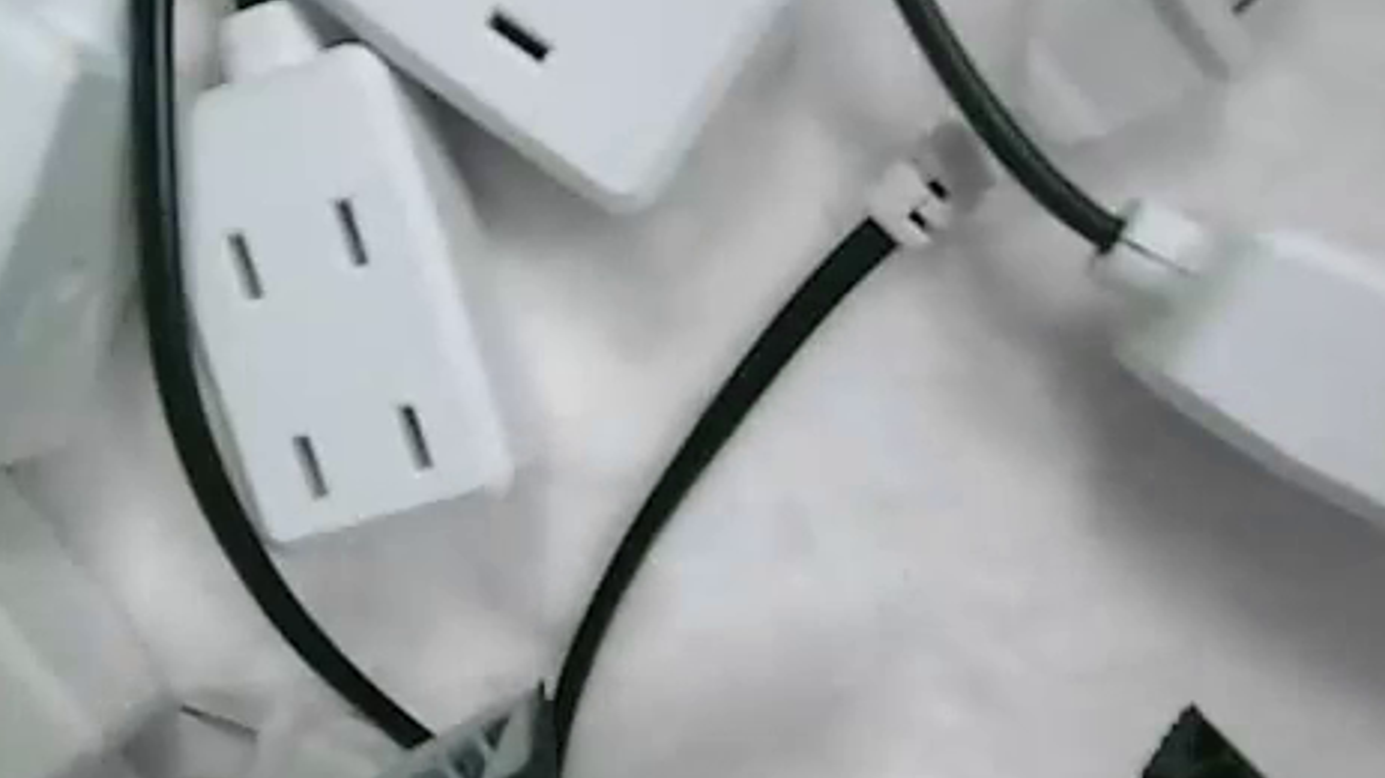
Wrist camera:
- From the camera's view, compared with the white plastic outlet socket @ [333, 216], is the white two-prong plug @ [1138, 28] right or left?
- right
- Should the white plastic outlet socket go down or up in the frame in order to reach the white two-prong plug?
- up
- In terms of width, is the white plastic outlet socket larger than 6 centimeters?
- no
